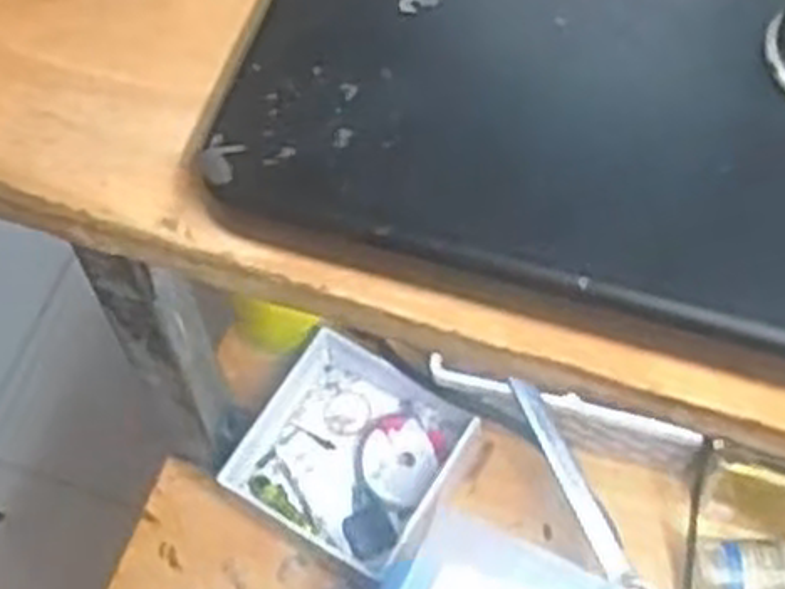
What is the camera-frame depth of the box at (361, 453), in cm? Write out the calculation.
Edge pixels: (398, 369), (293, 533)
Physical size parallel to the image plane ~ 10.7 cm
Apparent size = sqrt((398 - 293)**2 + (533 - 369)**2) = 195 px
Focal length ~ 1230 px
Distance = focal length * physical size / apparent size = 1230 * 10.7 / 195 = 67.5 cm
